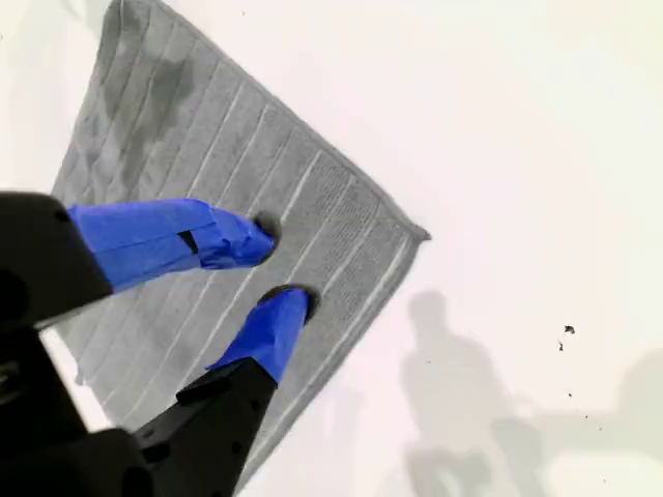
### Find the towel and give the pixel. Answer in JSON.
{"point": [155, 136]}

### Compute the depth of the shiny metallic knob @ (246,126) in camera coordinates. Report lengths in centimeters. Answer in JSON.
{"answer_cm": null}

